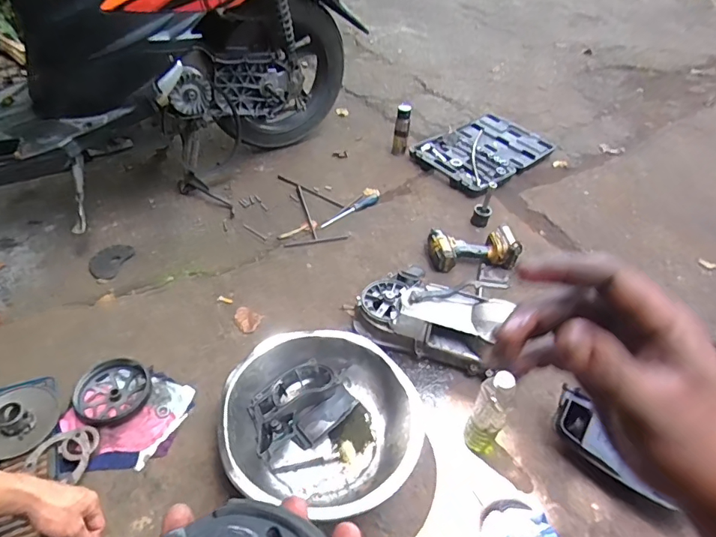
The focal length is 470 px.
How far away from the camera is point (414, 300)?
42.39 inches

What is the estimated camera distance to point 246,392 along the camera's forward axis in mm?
943

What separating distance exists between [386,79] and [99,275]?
1.662 m

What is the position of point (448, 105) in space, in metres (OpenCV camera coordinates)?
(0.435, -0.781, 2.237)

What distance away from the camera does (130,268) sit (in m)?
1.245

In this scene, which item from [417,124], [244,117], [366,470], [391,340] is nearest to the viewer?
[366,470]

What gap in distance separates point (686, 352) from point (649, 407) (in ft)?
0.129

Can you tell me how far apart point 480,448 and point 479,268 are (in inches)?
21.67

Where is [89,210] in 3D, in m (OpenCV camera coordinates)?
(-0.822, -0.178, 1.433)

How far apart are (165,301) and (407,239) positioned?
0.705m

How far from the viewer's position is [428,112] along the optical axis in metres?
2.134

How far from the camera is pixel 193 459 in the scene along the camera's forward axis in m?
0.866

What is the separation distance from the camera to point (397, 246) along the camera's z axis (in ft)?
4.600

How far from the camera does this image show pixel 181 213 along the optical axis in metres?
1.433

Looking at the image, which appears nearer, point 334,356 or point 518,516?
point 518,516

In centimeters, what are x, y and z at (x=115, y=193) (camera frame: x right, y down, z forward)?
(-78.3, -24.4, 151.3)

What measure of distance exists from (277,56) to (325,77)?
0.883ft

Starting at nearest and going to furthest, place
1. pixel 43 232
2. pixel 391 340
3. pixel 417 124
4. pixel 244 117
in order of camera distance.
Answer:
pixel 391 340 → pixel 43 232 → pixel 244 117 → pixel 417 124

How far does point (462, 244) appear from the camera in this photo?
4.544 ft

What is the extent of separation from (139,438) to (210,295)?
391 millimetres

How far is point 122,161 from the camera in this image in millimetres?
1619

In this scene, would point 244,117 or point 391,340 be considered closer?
point 391,340
